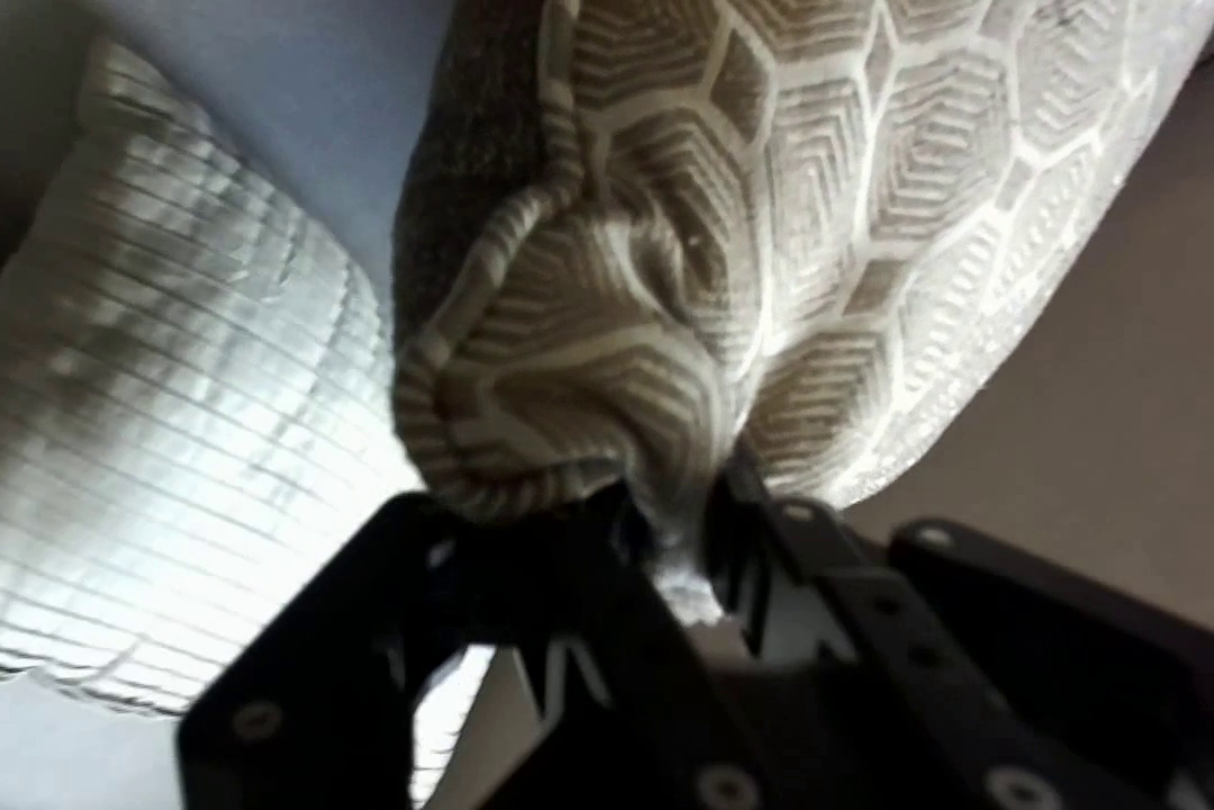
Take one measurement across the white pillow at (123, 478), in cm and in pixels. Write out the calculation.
Physical span ≈ 24.1 cm
Edges: (1, 676), (294, 204)
Span in the image = sqrt((294 - 1)^2 + (676 - 204)^2) = 556 px
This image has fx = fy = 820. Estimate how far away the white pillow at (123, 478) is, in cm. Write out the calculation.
Distance from the camera = focal length * physical span / span in the image = 820 * 24.1 / 556 = 35.5 cm
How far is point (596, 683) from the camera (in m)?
0.089
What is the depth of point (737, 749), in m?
0.073
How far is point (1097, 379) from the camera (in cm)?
54.0
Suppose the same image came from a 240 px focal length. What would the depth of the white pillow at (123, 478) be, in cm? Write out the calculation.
Distance from the camera = focal length * physical span / span in the image = 240 * 24.1 / 556 = 10.4 cm
